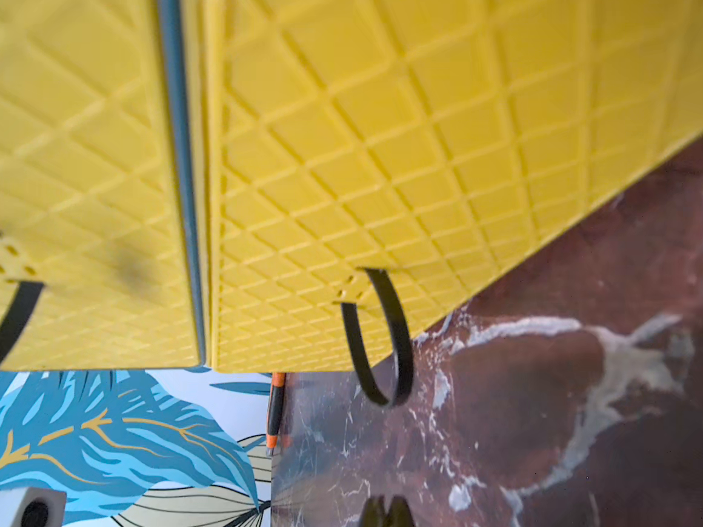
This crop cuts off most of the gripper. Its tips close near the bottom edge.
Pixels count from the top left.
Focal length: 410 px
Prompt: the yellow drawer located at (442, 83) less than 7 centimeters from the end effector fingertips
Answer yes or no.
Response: no

